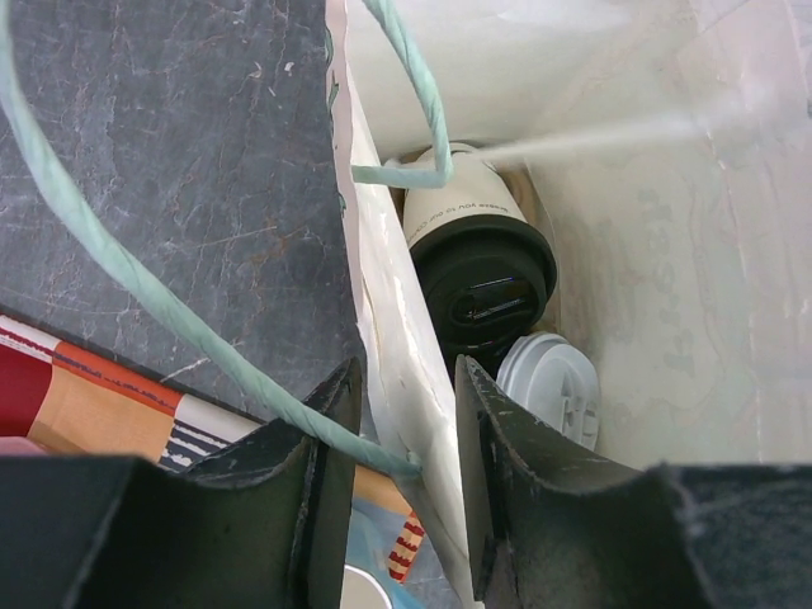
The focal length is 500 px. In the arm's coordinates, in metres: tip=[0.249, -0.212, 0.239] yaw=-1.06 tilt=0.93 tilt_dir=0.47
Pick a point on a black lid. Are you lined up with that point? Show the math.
Black lid: at (486, 267)
Spot straight below the gripper: (407, 368)
Gap right in the image ~ 0.042 m
Gap up in the image ~ 0.042 m
Image right, in the arm's axes = (cos(yaw), sin(yaw)) = (cos(-1.06), sin(-1.06)) = (0.489, -0.872)
Image up, in the arm's axes = (-sin(yaw), cos(yaw)) = (0.872, 0.489)
Move = gap right * image right + gap up * image up = 0.042 * (0.489, -0.872) + 0.042 * (0.872, 0.489) = (0.057, -0.016) m
Goal = tip + move = (0.249, -0.212) + (0.057, -0.016) = (0.306, -0.228) m
Distance to move = sqrt(0.057**2 + (-0.016)**2) = 0.059 m
Lined up (within 0.02 m)? 0.059 >= 0.02, so no
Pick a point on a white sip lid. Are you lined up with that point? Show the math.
White sip lid: at (546, 374)
Spot straight below the gripper: (407, 368)
Gap right in the image ~ 0.076 m
Gap up in the image ~ -0.013 m
Image right, in the arm's axes = (cos(yaw), sin(yaw)) = (cos(-1.06), sin(-1.06)) = (0.489, -0.872)
Image up, in the arm's axes = (-sin(yaw), cos(yaw)) = (0.872, 0.489)
Move = gap right * image right + gap up * image up = 0.076 * (0.489, -0.872) + (-0.013) * (0.872, 0.489) = (0.026, -0.073) m
Goal = tip + move = (0.249, -0.212) + (0.026, -0.073) = (0.275, -0.285) m
Distance to move = sqrt(0.026**2 + (-0.073)**2) = 0.077 m
Lined up (within 0.02 m)? 0.077 >= 0.02, so no
